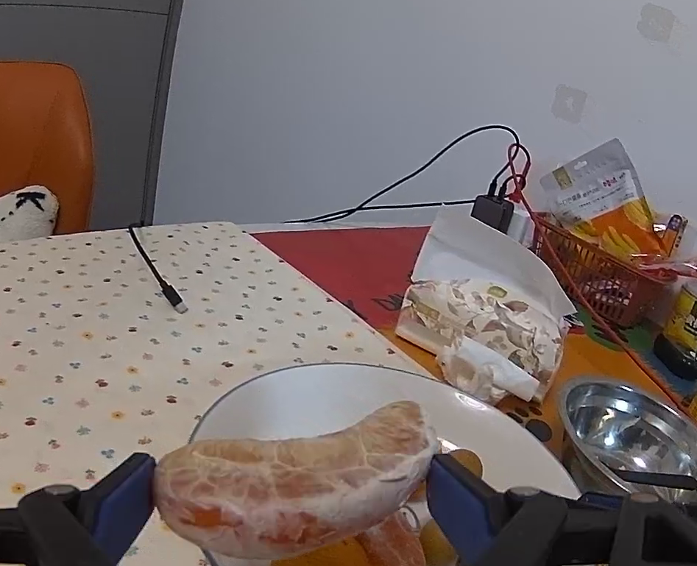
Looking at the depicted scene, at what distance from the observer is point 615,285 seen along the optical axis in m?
0.653

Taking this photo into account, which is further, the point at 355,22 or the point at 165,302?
the point at 355,22

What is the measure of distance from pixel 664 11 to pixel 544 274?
0.570 m

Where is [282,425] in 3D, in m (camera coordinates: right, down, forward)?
(-0.036, 0.078, 0.290)

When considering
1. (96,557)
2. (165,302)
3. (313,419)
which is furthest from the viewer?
(165,302)

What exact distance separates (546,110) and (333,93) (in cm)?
50.6

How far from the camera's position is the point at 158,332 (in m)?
0.384

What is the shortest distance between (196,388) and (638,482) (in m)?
0.310

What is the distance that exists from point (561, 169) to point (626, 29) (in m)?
0.257

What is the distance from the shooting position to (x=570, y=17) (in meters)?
0.760

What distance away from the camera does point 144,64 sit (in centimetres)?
161.4

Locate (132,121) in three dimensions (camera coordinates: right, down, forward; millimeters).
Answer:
(-704, -552, 1677)

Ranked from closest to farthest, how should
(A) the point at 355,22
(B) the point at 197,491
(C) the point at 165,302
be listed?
(B) the point at 197,491, (C) the point at 165,302, (A) the point at 355,22

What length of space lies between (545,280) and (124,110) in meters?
1.614

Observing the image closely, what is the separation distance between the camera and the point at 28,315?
0.361 meters

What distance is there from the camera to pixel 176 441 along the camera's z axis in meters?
0.286

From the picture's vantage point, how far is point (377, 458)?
0.137m

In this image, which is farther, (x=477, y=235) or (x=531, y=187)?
(x=531, y=187)

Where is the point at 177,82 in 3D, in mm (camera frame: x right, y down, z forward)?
(-542, -666, 1652)

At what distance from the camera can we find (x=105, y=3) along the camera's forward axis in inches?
56.04

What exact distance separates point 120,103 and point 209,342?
1.516m

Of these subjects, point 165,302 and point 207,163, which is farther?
point 207,163

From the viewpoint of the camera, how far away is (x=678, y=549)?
0.076 metres
